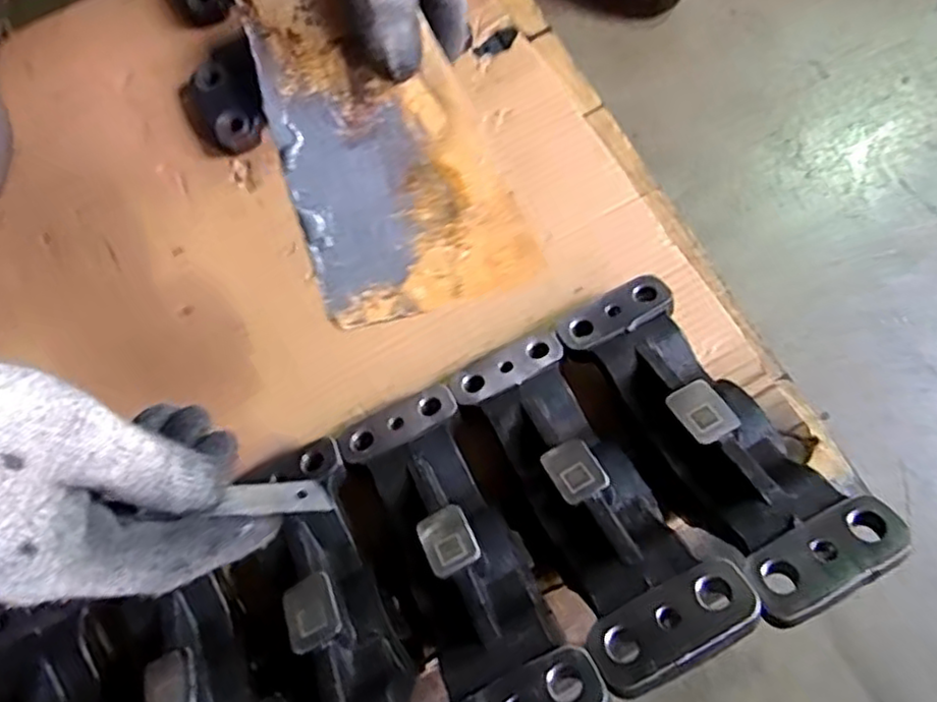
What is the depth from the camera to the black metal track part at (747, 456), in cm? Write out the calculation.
Edge pixels: (605, 293), (852, 592)
Physical size across the view ≈ 23.3 cm
Apparent size = √((852 − 605)² + (592 − 293)²) = 388 px
Focal length ≈ 680 px
Depth = focal length × physical size / apparent size = 680 × 23.3 / 388 = 40.8 cm
